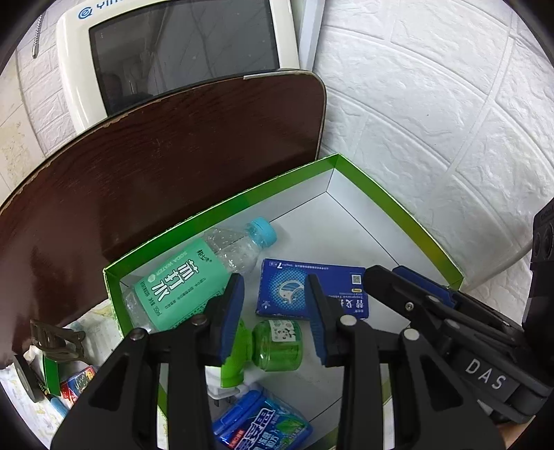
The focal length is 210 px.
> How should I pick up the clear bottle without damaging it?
Grip it gently around its body, since squeezing too hard could dent it or push its contents out.
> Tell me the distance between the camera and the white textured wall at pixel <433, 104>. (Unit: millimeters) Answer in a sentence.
In this image, the depth of the white textured wall at pixel <433, 104> is roughly 115 millimeters.
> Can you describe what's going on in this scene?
A black gripper is reaching over an open white container with a green rim that holds several small items, including a bottle and some blue packs. A dark brown board stands behind it, and a white wall with a brick-like texture fills the background. A few more small things lie on the pale surface at the lower left.
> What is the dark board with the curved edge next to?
It stands right next to the open container, with a dark screen-like panel in a white frame behind it.
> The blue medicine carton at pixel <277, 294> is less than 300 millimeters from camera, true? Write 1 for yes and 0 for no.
1
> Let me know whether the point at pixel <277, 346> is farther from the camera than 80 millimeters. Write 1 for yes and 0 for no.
1
